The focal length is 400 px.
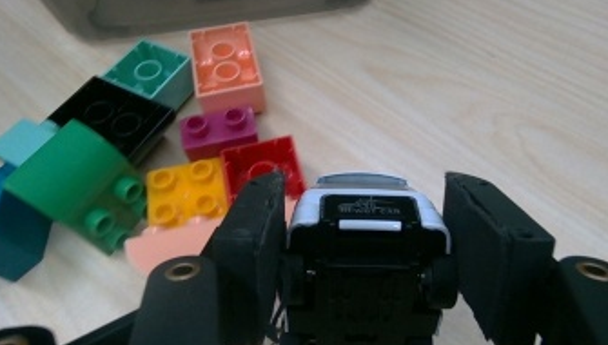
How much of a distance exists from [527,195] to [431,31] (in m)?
0.120

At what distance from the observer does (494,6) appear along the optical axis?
0.831 feet

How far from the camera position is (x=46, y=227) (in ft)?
0.586

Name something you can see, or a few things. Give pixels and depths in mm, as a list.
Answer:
- orange brick [229, 68]: 203 mm
- small black toy car [360, 285]: 86 mm

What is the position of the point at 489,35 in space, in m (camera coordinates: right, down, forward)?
(0.116, -0.086, 0.239)

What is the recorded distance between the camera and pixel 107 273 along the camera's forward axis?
17.1cm

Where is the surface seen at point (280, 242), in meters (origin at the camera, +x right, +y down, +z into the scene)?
(-0.005, 0.016, 0.090)

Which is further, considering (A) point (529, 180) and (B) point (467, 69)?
(B) point (467, 69)

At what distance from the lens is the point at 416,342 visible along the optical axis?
8.9 cm

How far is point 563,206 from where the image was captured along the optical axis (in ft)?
0.578

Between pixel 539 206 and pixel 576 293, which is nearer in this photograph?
pixel 576 293

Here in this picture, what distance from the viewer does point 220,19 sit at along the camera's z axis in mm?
250

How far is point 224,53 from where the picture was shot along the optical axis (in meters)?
0.214

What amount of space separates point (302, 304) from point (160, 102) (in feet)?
0.471

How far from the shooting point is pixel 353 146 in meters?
0.199

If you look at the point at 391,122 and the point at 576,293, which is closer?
the point at 576,293

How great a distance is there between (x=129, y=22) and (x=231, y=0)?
6.3 cm

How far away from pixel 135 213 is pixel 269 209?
110mm
